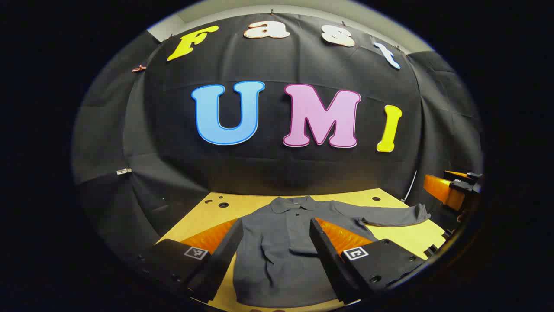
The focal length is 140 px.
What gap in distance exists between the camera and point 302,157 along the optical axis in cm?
63.5

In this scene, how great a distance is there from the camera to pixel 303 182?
0.69 meters

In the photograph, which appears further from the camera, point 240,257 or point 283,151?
point 283,151

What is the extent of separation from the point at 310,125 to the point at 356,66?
46.9 centimetres

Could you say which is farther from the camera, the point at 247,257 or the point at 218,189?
the point at 218,189

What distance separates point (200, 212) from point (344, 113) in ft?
2.78

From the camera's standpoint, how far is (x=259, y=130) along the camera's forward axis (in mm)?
584

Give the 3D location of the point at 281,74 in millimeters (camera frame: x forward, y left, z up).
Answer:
(496, -20, 416)

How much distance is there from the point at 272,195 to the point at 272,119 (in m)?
0.45

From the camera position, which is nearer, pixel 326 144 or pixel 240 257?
pixel 240 257

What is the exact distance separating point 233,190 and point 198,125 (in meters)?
0.44

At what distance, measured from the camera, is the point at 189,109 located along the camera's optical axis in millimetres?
532

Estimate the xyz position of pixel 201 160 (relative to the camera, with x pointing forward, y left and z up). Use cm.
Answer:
(63.8, 38.5, -0.6)

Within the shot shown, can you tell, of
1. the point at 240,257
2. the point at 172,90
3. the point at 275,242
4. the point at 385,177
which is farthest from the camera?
the point at 385,177

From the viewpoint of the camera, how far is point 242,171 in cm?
67.1

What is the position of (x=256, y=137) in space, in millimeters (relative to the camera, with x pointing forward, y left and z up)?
(597, 88, 107)

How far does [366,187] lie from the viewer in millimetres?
714

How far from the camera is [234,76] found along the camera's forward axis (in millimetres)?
492

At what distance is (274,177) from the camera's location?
26.77 inches

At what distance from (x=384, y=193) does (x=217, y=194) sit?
1.02 m

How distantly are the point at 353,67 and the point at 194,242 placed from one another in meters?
0.85

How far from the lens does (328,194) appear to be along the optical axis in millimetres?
719

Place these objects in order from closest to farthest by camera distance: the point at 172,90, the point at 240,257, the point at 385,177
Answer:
the point at 240,257
the point at 172,90
the point at 385,177
